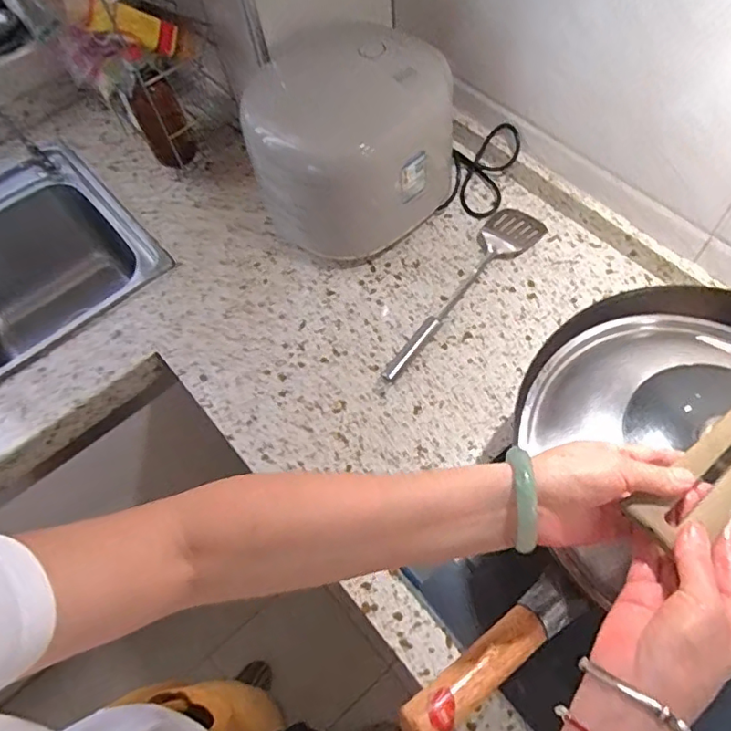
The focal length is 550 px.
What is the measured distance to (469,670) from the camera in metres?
0.38

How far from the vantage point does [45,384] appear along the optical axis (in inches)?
30.12

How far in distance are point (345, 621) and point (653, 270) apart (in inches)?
40.20

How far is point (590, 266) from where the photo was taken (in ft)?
2.56

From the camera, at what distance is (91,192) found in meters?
0.94

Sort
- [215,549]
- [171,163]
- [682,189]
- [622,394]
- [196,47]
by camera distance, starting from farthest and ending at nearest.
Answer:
[171,163], [196,47], [682,189], [622,394], [215,549]

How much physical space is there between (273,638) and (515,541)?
3.674 ft

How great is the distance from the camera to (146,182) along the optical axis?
0.94 m

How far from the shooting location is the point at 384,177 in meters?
0.71

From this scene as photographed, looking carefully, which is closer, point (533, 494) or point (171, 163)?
point (533, 494)

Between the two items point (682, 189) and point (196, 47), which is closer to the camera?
point (682, 189)

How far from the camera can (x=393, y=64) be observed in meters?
0.70

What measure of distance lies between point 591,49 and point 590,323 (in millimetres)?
351

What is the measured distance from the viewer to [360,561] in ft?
1.16

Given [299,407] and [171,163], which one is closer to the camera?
[299,407]

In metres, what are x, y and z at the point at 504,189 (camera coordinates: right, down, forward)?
(0.218, -0.274, 0.862)

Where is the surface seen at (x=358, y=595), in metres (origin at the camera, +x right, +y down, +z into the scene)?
(-0.007, 0.250, 0.598)

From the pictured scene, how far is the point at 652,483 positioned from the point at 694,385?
0.18 meters

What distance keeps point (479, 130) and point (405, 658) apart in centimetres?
74.7

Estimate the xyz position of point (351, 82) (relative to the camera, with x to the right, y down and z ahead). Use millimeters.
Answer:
(-16, -359, 714)

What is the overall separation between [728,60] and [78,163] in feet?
3.13

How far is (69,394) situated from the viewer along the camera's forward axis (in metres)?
0.75

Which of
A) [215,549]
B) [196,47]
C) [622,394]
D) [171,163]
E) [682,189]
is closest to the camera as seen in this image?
[215,549]
